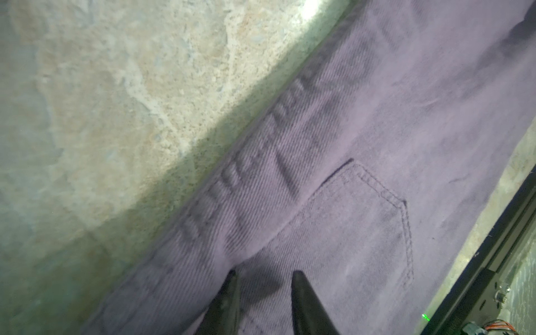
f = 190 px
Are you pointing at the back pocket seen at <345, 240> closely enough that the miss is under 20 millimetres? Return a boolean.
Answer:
false
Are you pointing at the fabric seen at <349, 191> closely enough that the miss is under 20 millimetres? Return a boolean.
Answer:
false
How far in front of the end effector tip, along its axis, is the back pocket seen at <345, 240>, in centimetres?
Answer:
The back pocket seen at <345, 240> is 2 centimetres ahead.
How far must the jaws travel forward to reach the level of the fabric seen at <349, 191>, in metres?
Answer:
About 0.03 metres, forward only.
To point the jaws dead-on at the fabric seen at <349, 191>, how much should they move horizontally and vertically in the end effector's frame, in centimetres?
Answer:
The alignment correction needed for the fabric seen at <349, 191> in the gripper frame is 5 centimetres right and 3 centimetres up.
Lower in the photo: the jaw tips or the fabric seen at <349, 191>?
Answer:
In the photo, the jaw tips appear lower than the fabric seen at <349, 191>.
